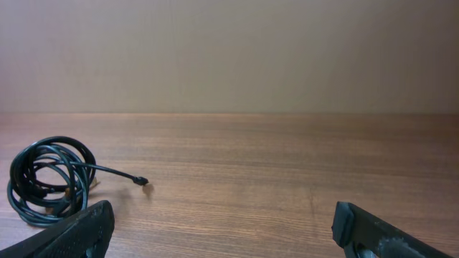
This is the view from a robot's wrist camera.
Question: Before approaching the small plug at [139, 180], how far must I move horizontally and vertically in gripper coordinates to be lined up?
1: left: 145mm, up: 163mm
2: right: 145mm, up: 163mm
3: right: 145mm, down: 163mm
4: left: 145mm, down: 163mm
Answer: 4: left: 145mm, down: 163mm

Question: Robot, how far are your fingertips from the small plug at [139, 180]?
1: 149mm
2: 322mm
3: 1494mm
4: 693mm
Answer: 2: 322mm

